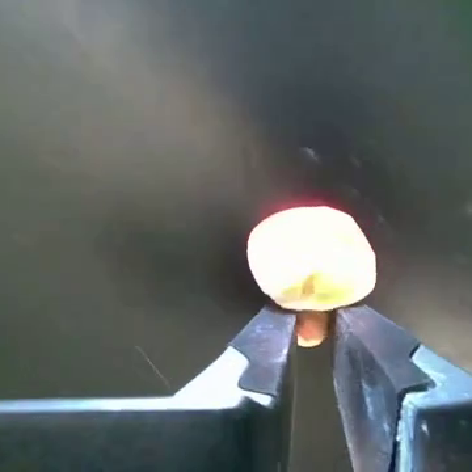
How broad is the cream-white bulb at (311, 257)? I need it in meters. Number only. 0.031
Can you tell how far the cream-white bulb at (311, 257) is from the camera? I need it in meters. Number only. 0.102
